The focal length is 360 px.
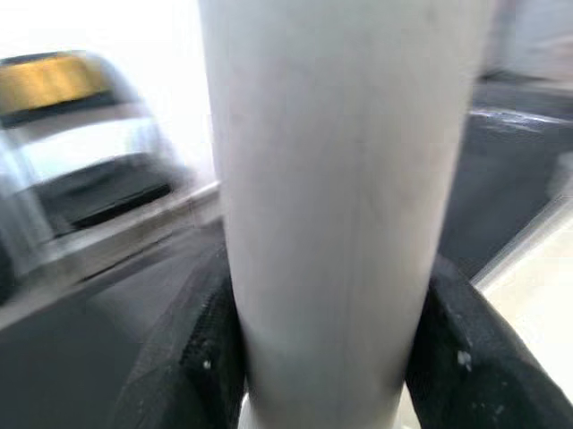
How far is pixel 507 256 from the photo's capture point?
0.250m

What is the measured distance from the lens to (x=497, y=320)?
6.1 cm

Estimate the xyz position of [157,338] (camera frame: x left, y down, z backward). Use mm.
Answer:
(22, 21, -60)

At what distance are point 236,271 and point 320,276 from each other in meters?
0.015

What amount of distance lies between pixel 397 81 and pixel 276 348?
46mm

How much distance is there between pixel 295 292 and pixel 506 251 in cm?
25.2

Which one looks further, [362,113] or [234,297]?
[234,297]

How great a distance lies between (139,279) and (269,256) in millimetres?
216

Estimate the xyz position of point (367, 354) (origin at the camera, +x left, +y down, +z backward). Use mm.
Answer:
(-13, 24, -61)

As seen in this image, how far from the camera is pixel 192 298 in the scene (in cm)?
6.6

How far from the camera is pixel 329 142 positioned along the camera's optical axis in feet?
0.157

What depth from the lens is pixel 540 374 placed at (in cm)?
5.6

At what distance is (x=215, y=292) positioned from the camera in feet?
0.219

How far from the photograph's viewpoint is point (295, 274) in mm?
54

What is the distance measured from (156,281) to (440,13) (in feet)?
0.772

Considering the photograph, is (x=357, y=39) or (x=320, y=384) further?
(x=320, y=384)

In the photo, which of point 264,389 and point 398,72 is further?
point 264,389

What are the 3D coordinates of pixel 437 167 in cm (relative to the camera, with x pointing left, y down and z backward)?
(-2.2, -0.6, -5.3)

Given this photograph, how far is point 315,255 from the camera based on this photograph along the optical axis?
52mm

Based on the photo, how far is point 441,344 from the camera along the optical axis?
0.207 ft

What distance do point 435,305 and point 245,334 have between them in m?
0.034
